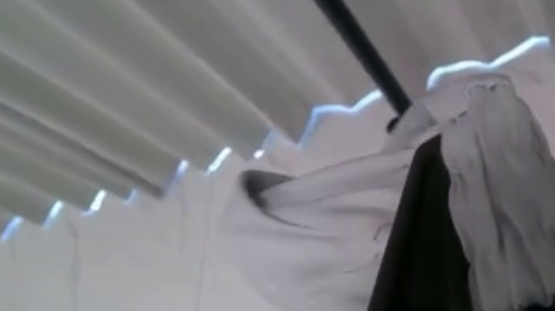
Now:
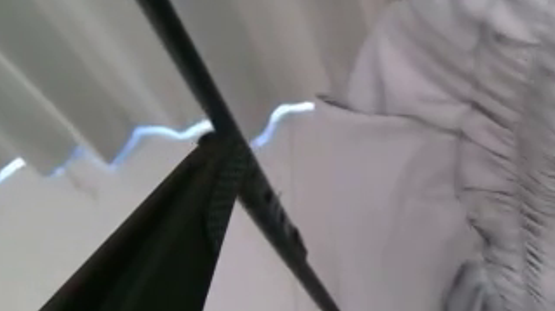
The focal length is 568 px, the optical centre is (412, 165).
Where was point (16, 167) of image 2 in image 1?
[225, 155]
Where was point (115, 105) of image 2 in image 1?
[295, 91]
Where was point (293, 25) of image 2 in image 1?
out of view
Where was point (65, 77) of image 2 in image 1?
[253, 74]
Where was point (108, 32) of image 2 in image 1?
[282, 30]
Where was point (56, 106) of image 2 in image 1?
[250, 100]
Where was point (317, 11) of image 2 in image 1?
out of view
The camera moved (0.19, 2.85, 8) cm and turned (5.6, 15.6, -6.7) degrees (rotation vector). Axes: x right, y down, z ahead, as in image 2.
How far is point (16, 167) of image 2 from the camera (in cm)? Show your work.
In image 1: (225, 155)
Lens distortion: too large to triangulate
Depth by eye ≈ 146.7 cm
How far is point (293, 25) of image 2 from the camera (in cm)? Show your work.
In image 1: out of view, so can't triangulate
Depth by eye ≈ 127.6 cm
